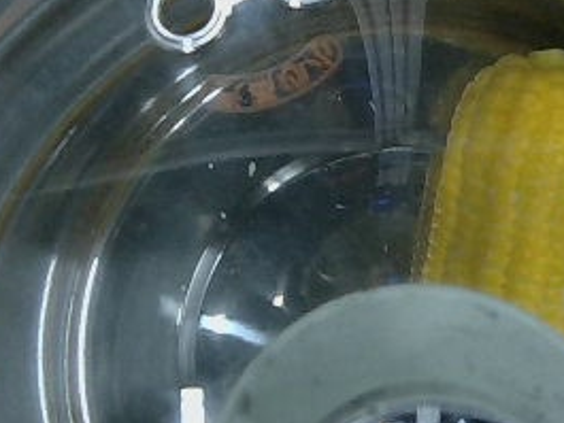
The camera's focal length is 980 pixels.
- What's the distance to the lid located at (90, 243) from the camera position? Tell me briefly.
- Somewhere near 24.8 centimeters.
- does the point at (537, 20) sit further than 50 centimeters away from the lens
- no
- the depth at the point at (128, 392)? Tell me briefly.
- Looks like 26.5 centimeters.
- How far back from the lens is the point at (211, 198)? Tell me briefly.
- Estimated at 26.1 centimeters.
